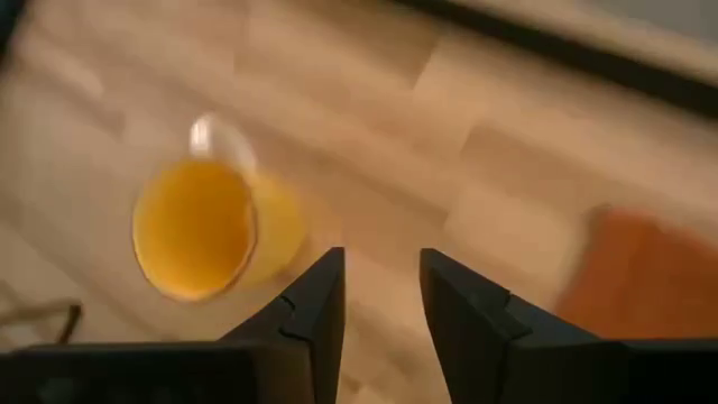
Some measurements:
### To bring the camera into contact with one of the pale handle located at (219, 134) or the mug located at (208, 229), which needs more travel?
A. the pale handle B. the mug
A. the pale handle

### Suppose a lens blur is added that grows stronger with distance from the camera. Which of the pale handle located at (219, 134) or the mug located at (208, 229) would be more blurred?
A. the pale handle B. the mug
A. the pale handle

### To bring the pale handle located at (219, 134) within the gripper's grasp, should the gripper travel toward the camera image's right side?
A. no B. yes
A. no

